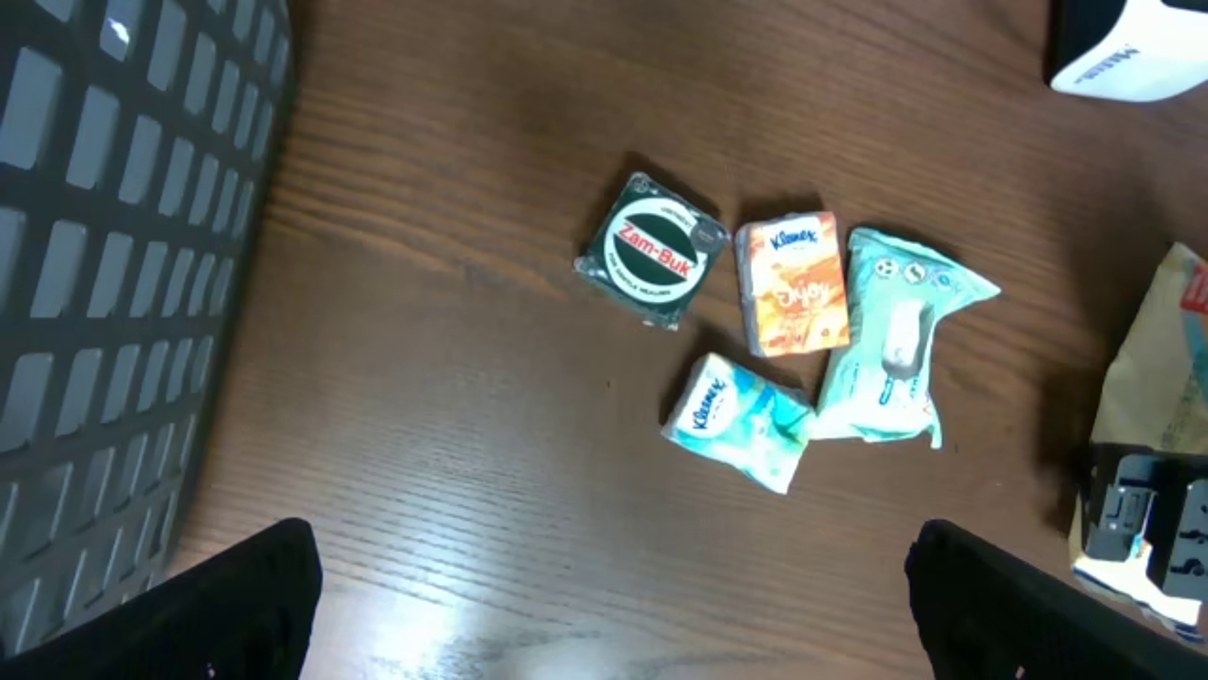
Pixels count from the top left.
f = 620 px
A gripper closing on the orange Kleenex pack @ x=789, y=267 needs an opening of about 5.4 centimetres.
Of the grey lattice basket @ x=144, y=82 and the orange Kleenex pack @ x=789, y=267, the one sitting further away is the orange Kleenex pack.
